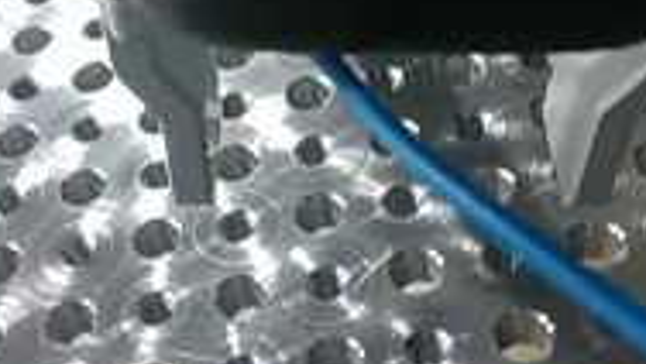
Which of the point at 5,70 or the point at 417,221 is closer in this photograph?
the point at 417,221

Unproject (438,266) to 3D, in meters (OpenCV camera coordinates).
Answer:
(0.018, 0.013, 0.168)

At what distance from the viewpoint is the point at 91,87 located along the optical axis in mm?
206

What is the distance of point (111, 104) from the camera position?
201 mm

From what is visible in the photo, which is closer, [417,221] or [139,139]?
[417,221]

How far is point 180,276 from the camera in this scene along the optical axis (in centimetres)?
17.4

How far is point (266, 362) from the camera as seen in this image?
161 mm

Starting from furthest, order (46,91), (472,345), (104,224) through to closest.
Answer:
1. (46,91)
2. (104,224)
3. (472,345)

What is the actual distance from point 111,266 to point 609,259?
8.2 cm

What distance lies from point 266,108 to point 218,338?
0.159 ft

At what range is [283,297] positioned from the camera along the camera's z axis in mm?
168

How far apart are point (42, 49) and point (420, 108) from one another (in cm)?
8.1

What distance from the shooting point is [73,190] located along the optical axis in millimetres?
189

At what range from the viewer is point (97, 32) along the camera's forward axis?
21.7 cm

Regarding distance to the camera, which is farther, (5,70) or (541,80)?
(5,70)

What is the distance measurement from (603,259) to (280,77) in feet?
0.23

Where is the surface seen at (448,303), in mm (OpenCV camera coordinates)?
(19, 19, 162)

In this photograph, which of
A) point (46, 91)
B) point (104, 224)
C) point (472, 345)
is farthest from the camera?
point (46, 91)

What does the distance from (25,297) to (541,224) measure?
0.09 m

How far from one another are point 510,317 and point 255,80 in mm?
69

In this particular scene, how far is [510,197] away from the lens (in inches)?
6.86

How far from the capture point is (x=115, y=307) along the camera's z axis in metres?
0.17

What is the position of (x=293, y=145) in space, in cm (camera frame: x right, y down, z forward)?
(-0.5, -0.6, 18.7)
